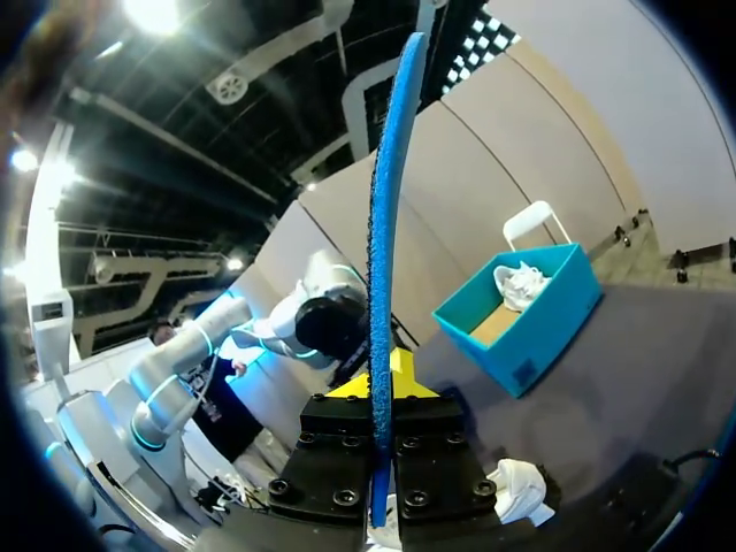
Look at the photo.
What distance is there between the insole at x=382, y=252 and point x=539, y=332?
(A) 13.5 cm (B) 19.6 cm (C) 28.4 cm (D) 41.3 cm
(D) 41.3 cm
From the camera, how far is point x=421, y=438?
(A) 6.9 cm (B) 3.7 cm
(A) 6.9 cm
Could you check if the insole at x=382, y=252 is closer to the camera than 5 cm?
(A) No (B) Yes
(A) No
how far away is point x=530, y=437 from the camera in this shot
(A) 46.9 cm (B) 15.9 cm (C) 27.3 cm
(C) 27.3 cm
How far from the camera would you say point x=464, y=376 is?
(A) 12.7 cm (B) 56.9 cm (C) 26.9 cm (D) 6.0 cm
(B) 56.9 cm
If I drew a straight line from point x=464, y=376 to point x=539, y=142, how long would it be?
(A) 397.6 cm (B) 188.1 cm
(B) 188.1 cm
